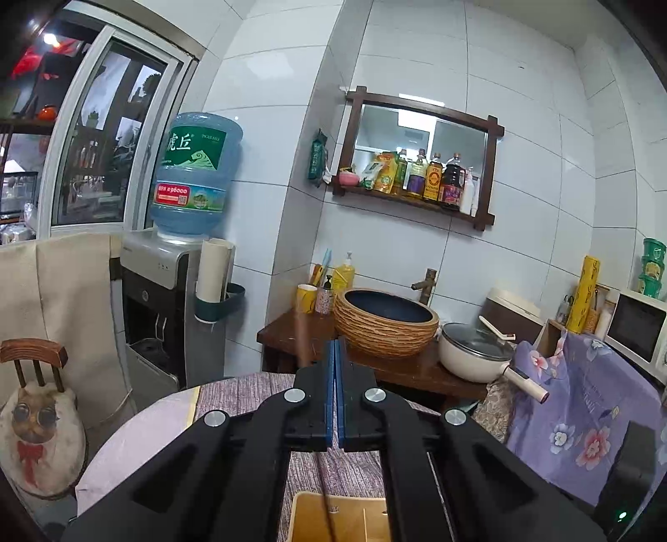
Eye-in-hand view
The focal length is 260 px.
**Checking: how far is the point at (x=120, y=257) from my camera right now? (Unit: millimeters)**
624 millimeters

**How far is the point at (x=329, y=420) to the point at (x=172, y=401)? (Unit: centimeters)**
48.0 centimeters

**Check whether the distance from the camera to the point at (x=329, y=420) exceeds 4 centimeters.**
yes

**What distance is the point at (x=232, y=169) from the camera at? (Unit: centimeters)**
72.9 centimeters

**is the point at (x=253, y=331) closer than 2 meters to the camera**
yes

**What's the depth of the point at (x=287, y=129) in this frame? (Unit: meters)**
0.730 meters

